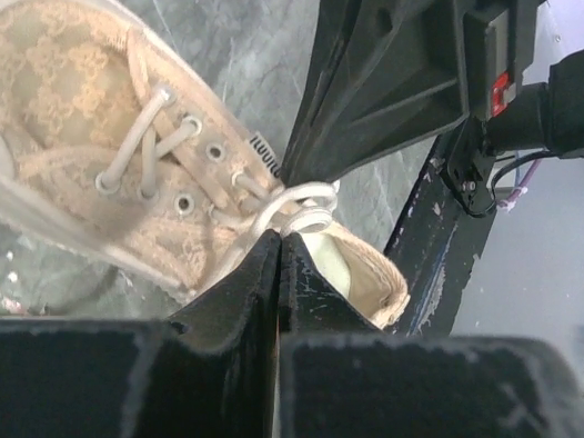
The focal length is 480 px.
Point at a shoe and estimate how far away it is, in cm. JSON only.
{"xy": [11, 80], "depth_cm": 15.7}
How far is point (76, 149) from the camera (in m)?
0.167
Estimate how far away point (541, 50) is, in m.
0.625
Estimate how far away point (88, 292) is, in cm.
21.4
